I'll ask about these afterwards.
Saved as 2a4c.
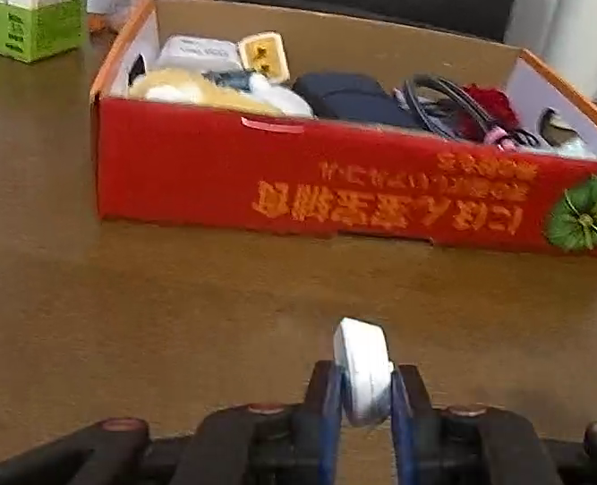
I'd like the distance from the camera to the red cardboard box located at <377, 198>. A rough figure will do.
0.35m.

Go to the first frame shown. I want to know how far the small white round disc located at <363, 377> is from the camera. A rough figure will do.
The camera is 0.14m from the small white round disc located at <363, 377>.

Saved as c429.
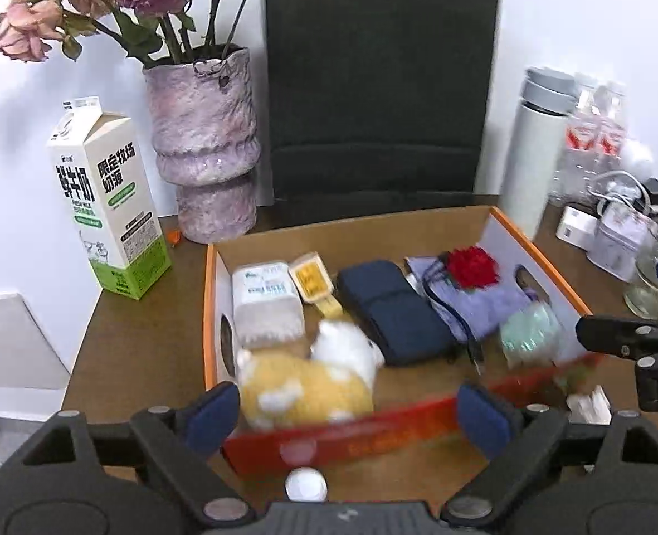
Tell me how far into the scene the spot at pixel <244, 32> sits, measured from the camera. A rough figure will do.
Depth: 0.46m.

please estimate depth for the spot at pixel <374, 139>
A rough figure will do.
About 0.46m.

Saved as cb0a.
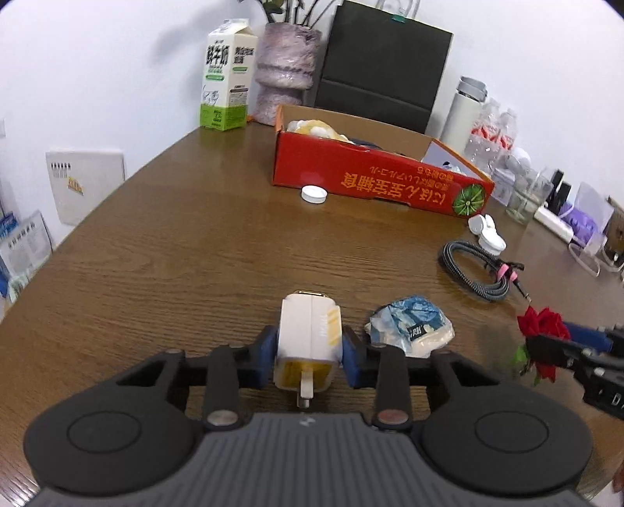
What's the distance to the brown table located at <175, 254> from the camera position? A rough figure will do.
It's 0.23m away.

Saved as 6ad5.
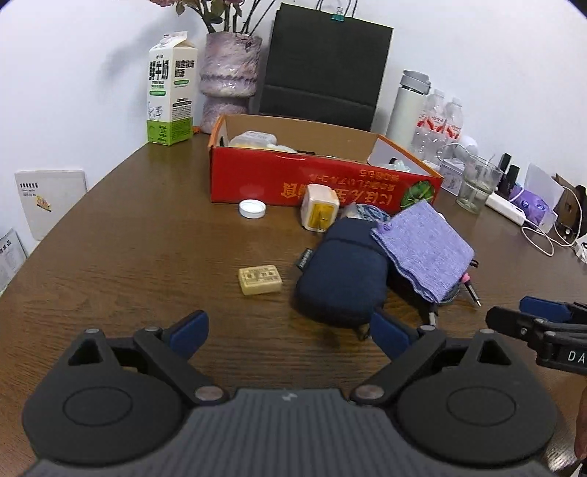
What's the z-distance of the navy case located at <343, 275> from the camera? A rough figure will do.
The camera is 0.20m from the navy case located at <343, 275>.

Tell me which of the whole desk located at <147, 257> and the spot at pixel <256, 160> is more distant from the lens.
The spot at pixel <256, 160>, I'd say.

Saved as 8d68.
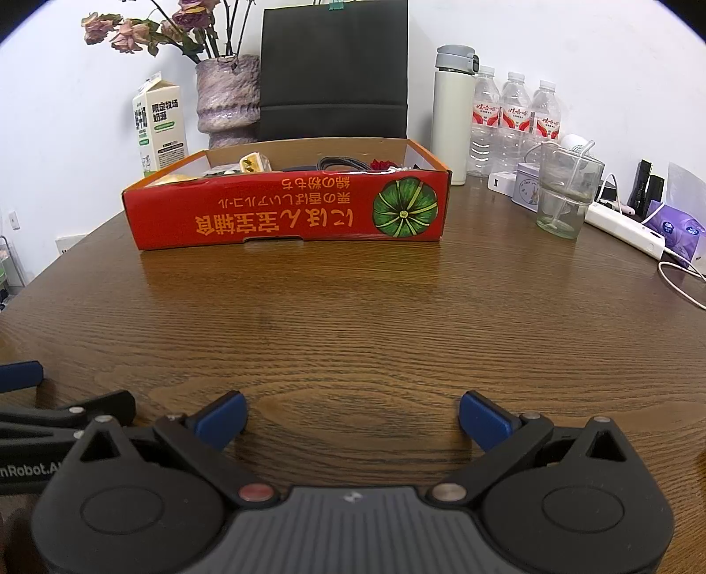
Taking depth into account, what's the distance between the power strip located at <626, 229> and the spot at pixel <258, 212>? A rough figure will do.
approx 0.49m

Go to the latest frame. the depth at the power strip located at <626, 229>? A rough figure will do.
0.34m, roughly.

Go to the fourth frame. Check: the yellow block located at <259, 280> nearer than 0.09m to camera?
No.

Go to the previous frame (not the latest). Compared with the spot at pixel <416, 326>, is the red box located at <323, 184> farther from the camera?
Yes.

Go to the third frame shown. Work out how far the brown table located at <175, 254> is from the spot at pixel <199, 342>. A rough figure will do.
approx 0.09m

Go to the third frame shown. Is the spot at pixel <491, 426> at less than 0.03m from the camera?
No.

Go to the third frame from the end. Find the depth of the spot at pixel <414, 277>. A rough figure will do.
It's about 0.26m away.

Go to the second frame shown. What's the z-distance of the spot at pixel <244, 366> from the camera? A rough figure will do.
Approximately 0.29m.

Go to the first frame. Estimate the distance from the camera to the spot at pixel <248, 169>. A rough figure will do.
Approximately 0.34m.

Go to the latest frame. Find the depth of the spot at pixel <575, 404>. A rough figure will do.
Maybe 0.15m.

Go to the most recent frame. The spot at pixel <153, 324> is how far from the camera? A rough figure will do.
It's 0.20m away.

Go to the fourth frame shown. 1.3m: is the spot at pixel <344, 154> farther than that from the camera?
No.

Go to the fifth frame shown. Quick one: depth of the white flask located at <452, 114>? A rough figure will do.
Around 0.41m.

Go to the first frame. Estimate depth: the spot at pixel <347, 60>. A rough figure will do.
About 0.54m.

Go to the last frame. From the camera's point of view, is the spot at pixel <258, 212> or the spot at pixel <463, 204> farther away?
The more distant is the spot at pixel <463, 204>.

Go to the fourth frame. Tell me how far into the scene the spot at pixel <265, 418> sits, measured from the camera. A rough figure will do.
Somewhere near 0.05m.

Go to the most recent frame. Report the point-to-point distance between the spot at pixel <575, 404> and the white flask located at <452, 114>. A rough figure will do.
Roughly 0.44m in a straight line.

